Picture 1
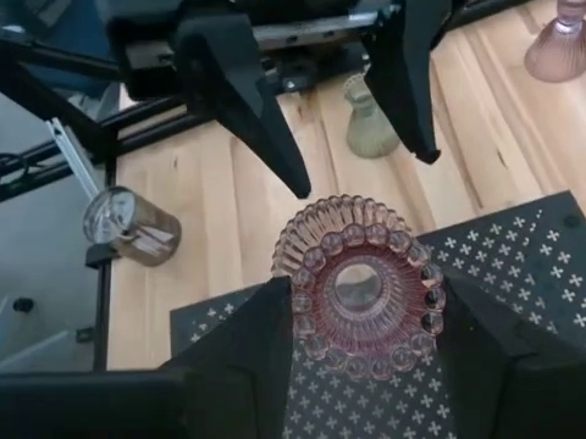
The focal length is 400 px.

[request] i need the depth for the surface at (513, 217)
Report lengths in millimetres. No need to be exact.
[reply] I'd say 265 millimetres.
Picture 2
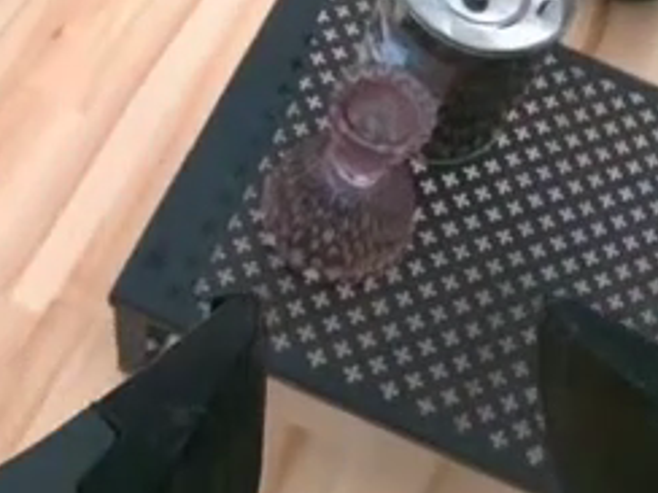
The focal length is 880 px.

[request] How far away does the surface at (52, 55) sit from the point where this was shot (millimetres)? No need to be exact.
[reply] About 549 millimetres.
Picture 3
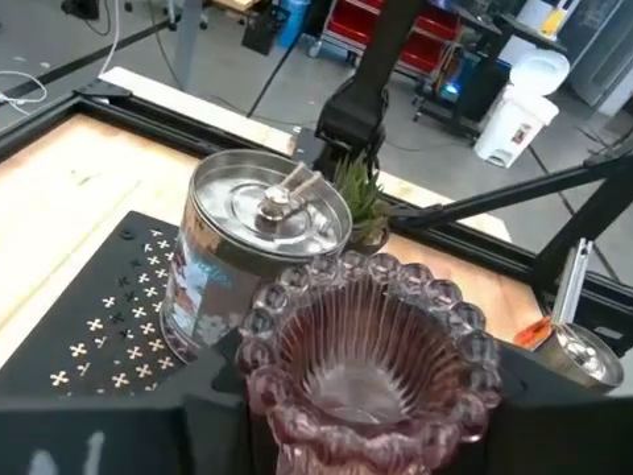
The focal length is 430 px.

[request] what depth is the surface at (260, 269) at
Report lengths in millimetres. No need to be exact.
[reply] Roughly 172 millimetres from the viewpoint.
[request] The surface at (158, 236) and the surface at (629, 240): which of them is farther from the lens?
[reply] The surface at (629, 240).
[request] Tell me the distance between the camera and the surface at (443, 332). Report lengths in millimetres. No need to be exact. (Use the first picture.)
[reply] It's 83 millimetres away.
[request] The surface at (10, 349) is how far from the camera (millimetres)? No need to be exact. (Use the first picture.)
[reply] It's about 1689 millimetres away.
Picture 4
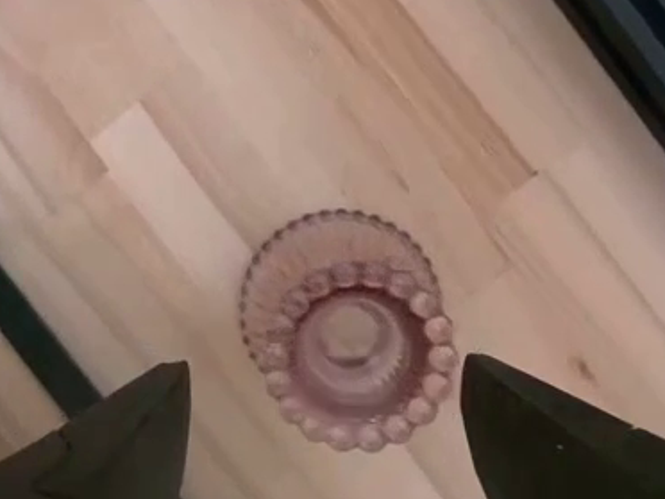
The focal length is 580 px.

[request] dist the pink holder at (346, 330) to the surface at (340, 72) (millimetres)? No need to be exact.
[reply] Roughly 116 millimetres.
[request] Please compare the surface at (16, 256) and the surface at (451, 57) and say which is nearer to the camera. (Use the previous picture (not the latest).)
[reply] The surface at (16, 256) is nearer.
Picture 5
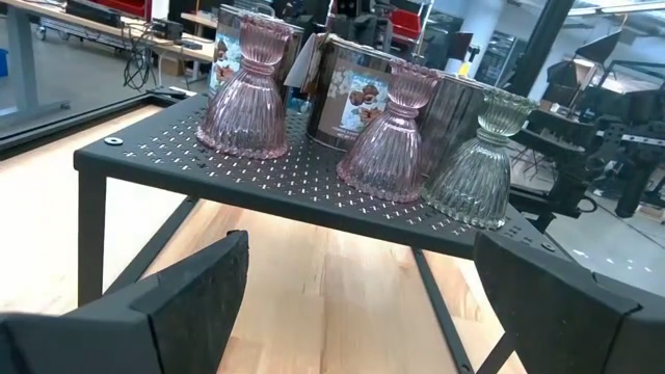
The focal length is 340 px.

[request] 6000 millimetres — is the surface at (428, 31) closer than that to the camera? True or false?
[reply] true
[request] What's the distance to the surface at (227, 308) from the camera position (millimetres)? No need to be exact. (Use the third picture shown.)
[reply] About 184 millimetres.
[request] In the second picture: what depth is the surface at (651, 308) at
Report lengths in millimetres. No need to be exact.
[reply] I'd estimate 392 millimetres.
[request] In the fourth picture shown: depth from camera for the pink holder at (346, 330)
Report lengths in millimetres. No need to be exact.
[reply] Roughly 114 millimetres from the viewpoint.
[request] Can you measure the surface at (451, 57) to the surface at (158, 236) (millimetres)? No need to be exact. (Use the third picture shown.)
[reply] Somewhere around 4259 millimetres.
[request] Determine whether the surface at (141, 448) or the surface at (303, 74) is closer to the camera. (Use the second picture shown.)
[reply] The surface at (141, 448) is closest.
